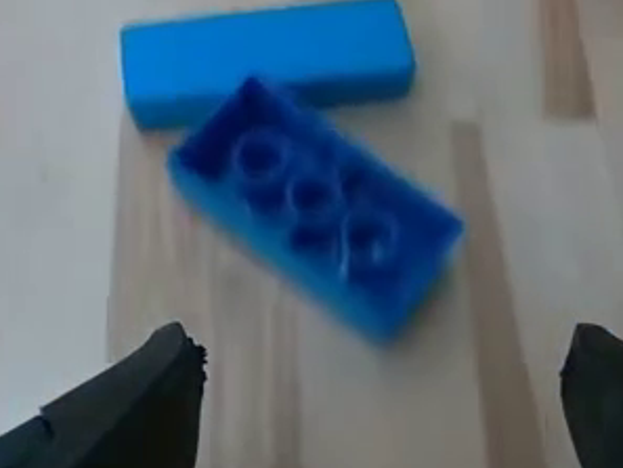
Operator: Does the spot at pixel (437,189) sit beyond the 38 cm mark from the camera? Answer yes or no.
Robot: No
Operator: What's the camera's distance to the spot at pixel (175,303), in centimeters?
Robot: About 16.9 cm
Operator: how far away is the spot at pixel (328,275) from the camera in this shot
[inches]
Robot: About 6.0 in
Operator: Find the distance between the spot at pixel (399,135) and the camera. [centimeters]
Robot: About 18.9 cm
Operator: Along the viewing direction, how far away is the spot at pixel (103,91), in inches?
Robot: About 7.4 in
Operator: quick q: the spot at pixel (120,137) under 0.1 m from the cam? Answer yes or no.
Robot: No
